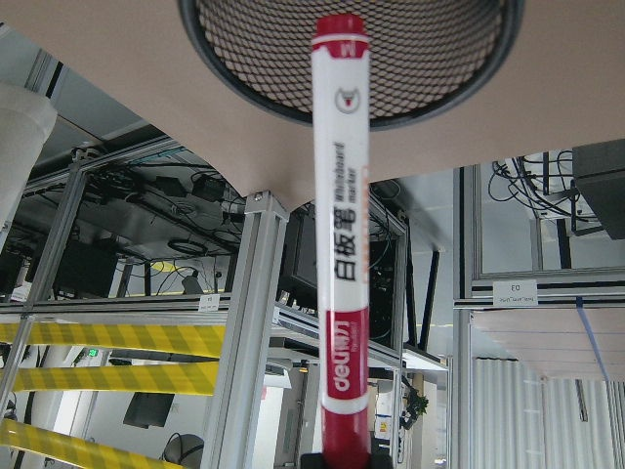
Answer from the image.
### From the camera's point of view, is the spot at (12,170) or the spot at (115,52) farther away?
The spot at (12,170)

### Quick one: depth of the spot at (562,71)?
0.267 m

### If I drew a straight line from the spot at (562,71) to the spot at (182,31), how long would it be?
0.228 m

